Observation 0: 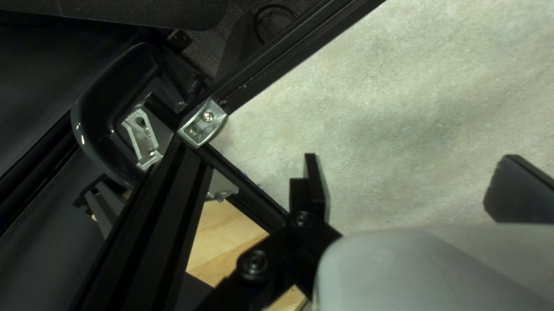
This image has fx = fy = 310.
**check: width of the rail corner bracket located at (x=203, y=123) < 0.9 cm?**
no

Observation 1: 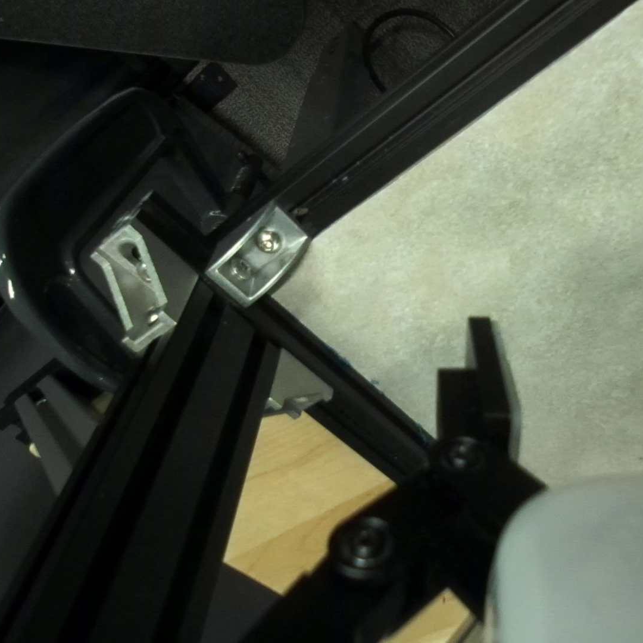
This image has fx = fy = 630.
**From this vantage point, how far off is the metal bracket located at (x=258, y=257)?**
22.7 cm

